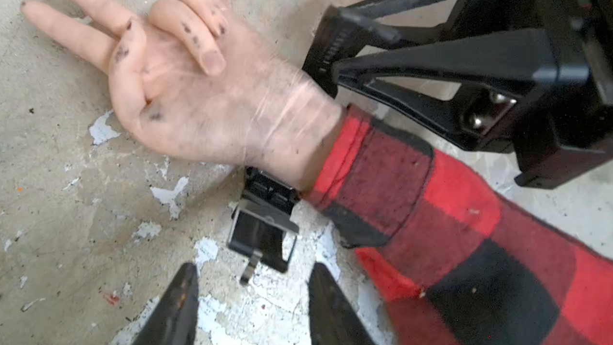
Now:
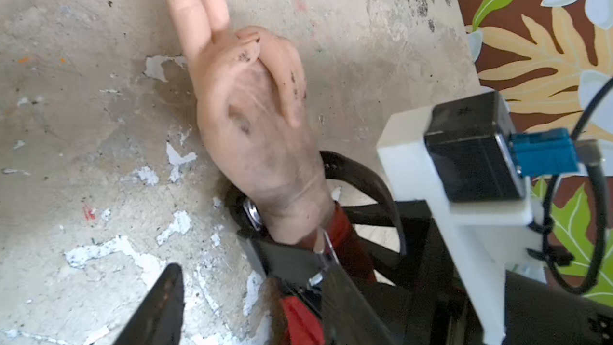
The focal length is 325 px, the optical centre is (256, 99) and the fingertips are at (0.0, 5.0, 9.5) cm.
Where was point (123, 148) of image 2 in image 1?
[111, 222]
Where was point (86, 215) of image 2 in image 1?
[110, 301]
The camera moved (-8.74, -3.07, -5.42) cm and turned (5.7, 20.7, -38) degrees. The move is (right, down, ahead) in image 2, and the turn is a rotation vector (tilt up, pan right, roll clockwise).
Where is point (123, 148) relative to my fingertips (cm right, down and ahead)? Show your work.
Same point in image 1: (111, 222)
Lens distortion: small
Corrected for the turn = (111, 222) rotated by (-5.7, -20.7, 38) degrees = (-150, 98)
Disparity in x = -150 - 123 = -273 px
Pixels from centre = -150 - 256 = -406 px
Depth = (focal length * move right - pixels from centre * move ahead) / disparity = (325 * (-8.74) - (-406) * (-5.42)) / (-273) = (-2840.5 - 2200.52) / (-273) = -5041.02 / (-273) = 18.5 cm
Right of the camera: about -7.6 cm
Down from the camera: about 2.6 cm
From the fingertips = (right, down, depth) - fingertips = (-7.6, 2.6, 18.5) - (0.0, 5.0, 9.5) = (-7.6, -2.4, 9.0) cm
Between the fingers? no
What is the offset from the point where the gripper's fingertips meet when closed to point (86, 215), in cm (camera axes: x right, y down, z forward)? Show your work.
Same point in image 1: (110, 301)
Lens distortion: small
Corrected for the turn = (110, 301) rotated by (-5.7, -20.7, 38) degrees = (-250, 189)
Disparity in x = -250 - 86 = -336 px
Pixels from centre = -250 - 256 = -506 px
Depth = (focal length * move right - pixels from centre * move ahead) / disparity = (325 * (-8.74) - (-506) * (-5.42)) / (-336) = (-2840.5 - 2742.52) / (-336) = -5583.02 / (-336) = 16.6 cm
Right of the camera: about -8.7 cm
Down from the camera: about 5.6 cm
From the fingertips = (right, down, depth) - fingertips = (-8.7, 5.6, 16.6) - (0.0, 5.0, 9.5) = (-8.7, 0.6, 7.1) cm
Between the fingers? no
